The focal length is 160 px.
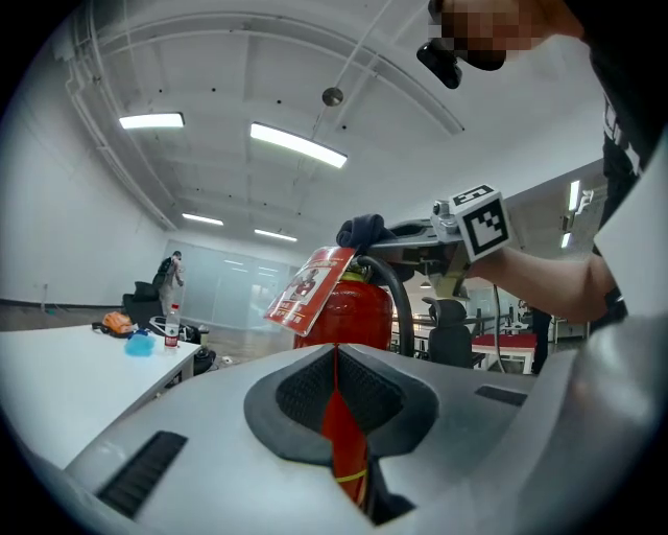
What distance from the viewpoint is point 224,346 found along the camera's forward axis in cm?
260.9

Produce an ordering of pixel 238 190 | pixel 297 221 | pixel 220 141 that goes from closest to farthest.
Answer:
pixel 220 141
pixel 238 190
pixel 297 221

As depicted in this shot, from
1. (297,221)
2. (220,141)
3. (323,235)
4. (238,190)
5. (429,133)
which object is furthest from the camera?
(323,235)

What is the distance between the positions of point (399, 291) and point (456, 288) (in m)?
0.118

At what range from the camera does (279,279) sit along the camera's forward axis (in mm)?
5350

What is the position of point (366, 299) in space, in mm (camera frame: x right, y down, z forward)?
(35, 36, 174)

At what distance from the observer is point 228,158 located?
263.3cm

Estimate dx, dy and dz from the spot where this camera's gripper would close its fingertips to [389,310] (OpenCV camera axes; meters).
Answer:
(0.060, 0.001, 0.077)

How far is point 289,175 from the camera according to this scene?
322.5 cm

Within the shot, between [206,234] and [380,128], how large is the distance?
5.768m

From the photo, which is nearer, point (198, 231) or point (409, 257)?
point (409, 257)

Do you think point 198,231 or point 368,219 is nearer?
point 368,219

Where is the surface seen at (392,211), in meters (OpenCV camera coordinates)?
(1.061, -1.024, 2.733)

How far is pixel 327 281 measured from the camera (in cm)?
18.8

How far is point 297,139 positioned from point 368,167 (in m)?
1.731

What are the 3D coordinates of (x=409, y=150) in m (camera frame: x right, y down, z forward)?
(1.267, -1.983, 2.198)

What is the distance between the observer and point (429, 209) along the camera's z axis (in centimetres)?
200.5

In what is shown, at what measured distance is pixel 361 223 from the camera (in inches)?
8.56

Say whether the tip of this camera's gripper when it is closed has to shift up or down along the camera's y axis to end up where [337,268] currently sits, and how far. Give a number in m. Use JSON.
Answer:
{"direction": "up", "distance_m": 0.052}

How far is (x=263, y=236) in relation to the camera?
5.395m

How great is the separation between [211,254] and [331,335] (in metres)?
5.928

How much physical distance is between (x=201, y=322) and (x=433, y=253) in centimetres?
579.6

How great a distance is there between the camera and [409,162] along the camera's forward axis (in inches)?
93.50

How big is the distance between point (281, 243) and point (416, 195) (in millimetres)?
4763

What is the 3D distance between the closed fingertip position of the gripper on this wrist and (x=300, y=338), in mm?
94

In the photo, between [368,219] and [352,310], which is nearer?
[352,310]

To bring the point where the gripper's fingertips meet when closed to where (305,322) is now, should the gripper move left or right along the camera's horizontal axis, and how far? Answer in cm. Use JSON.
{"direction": "left", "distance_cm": 4.0}
